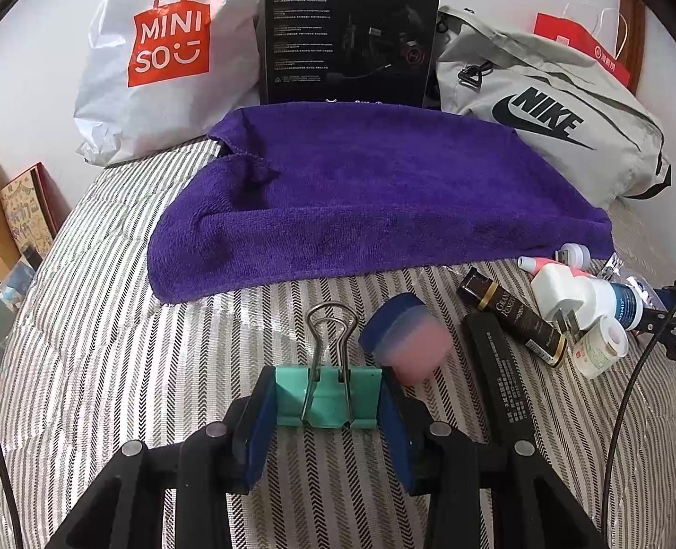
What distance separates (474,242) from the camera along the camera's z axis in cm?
16.1

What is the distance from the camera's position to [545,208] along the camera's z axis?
0.23 metres

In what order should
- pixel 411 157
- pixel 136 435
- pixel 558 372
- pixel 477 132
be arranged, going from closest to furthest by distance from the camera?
1. pixel 136 435
2. pixel 558 372
3. pixel 411 157
4. pixel 477 132

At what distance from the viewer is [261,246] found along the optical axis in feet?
0.46

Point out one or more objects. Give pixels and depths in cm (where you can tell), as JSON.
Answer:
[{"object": "green binder clip", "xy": [332, 405], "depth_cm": 10.3}, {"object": "grey Nike bag", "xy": [554, 128]}, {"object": "black box", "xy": [351, 38]}, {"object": "dark tube", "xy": [511, 322], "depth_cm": 13.7}, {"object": "black bar", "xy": [497, 374], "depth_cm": 11.5}, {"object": "white Miniso bag", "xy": [166, 67]}]

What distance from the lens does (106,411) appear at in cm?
9.7

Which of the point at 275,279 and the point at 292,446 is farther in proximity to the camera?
the point at 275,279

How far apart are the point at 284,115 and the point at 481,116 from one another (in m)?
0.25

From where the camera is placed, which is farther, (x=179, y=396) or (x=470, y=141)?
(x=470, y=141)

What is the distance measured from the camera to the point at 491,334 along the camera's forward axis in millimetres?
130

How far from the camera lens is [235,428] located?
0.231ft

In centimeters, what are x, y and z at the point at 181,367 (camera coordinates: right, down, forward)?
(-7.5, 4.3, 11.9)

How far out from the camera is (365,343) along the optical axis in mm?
122

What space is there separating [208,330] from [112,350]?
0.06 meters

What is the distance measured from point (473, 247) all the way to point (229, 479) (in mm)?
168

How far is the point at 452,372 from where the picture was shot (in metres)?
0.13

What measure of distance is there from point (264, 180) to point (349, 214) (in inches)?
4.01

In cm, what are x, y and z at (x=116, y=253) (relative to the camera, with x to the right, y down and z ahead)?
(-16.3, -2.0, 17.0)
